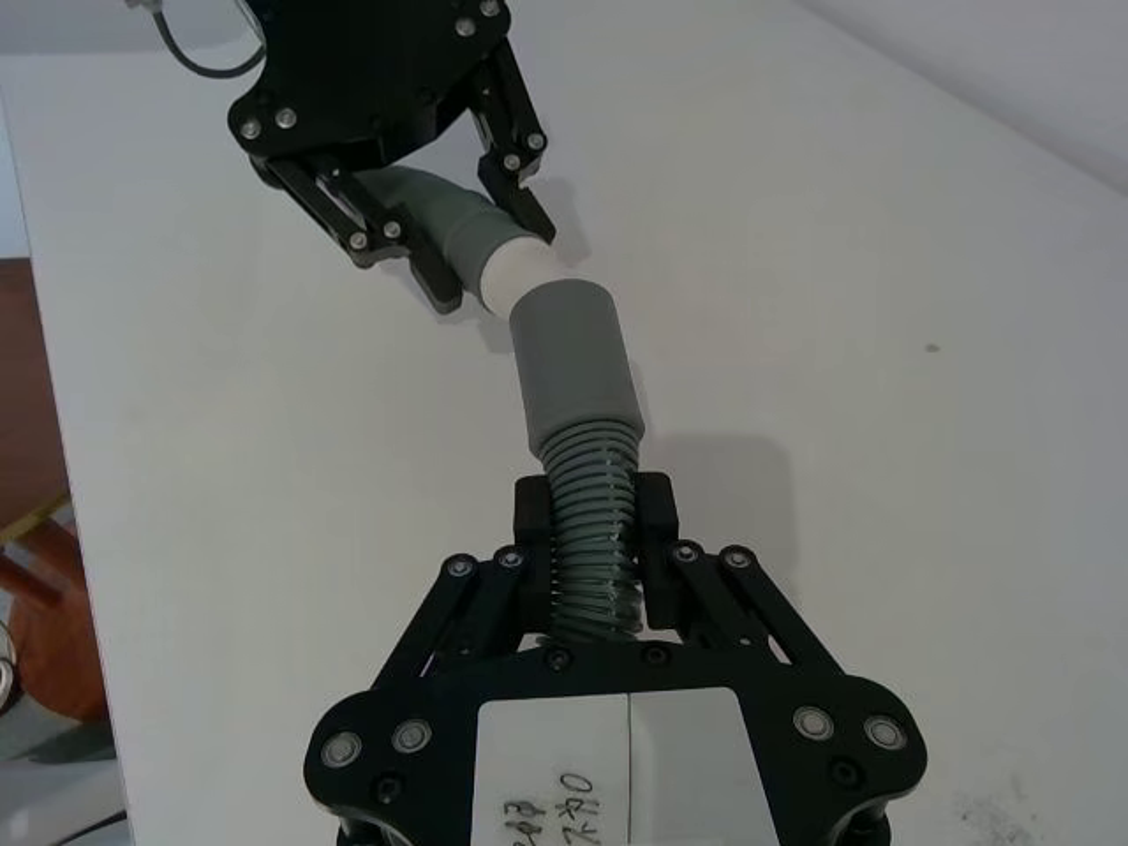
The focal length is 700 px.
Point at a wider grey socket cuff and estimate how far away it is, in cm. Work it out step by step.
Location: (573, 369)
Edges: (519, 373), (625, 353)
Size in the image = √((625 - 519)² + (373 - 353)²) = 108 px
True size ≈ 2.7 cm
Distance from the camera = focal length × true size / size in the image = 700 × 2.7 / 108 = 17.5 cm
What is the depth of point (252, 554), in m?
0.245
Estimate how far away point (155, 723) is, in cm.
21.5
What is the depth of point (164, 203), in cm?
36.1
